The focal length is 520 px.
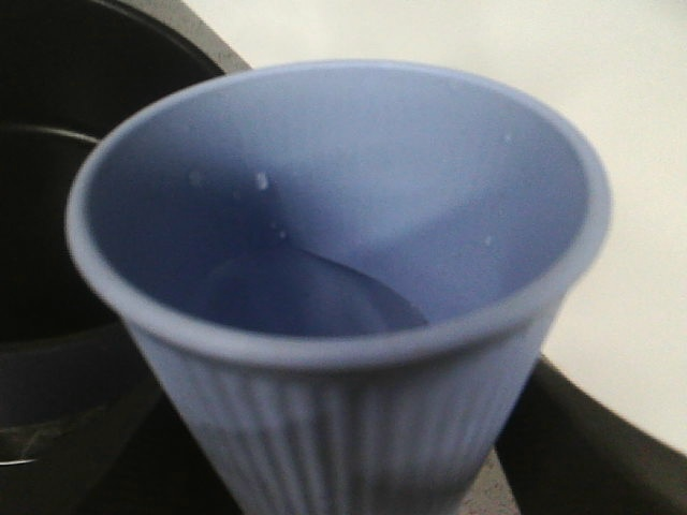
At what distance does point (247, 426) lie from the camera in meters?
0.074

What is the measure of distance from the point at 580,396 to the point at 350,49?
1.207ft

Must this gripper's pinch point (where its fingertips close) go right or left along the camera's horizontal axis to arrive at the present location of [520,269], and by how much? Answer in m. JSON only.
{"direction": "right", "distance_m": 0.033}

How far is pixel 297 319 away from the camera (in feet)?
0.481

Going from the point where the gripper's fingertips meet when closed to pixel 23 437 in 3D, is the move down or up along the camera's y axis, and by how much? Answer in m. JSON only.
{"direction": "down", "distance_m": 0.052}

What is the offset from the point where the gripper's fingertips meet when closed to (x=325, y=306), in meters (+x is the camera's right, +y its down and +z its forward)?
(-0.007, -0.015, 0.034)

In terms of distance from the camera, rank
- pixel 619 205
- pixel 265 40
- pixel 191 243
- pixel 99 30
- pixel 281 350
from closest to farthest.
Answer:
pixel 281 350
pixel 191 243
pixel 99 30
pixel 619 205
pixel 265 40

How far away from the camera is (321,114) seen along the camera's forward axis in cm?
13.5

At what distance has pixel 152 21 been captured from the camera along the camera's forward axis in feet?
0.744

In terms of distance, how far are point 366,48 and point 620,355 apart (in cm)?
30.0

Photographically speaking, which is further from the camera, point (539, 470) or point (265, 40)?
point (265, 40)

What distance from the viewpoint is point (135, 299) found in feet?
0.221

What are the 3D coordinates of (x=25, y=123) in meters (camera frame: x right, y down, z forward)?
(-0.164, -0.062, 0.269)

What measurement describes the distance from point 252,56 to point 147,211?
406 mm

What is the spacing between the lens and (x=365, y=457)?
0.075 m

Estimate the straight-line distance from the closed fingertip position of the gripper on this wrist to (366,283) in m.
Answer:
0.044

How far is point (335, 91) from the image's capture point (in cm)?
13.3

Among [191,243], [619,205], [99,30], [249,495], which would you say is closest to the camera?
[249,495]

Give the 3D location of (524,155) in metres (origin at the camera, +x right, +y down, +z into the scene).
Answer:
(0.035, -0.018, 0.106)

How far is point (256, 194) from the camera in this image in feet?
0.446

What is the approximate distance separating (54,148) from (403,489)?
0.263 meters

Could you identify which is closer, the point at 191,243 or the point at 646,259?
the point at 191,243

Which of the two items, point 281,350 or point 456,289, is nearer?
point 281,350

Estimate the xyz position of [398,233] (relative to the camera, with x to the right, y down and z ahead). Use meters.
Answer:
(0.014, -0.004, 0.147)

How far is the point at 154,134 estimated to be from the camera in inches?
4.20

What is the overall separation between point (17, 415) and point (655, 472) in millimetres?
169

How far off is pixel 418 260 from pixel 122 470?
3.60 inches
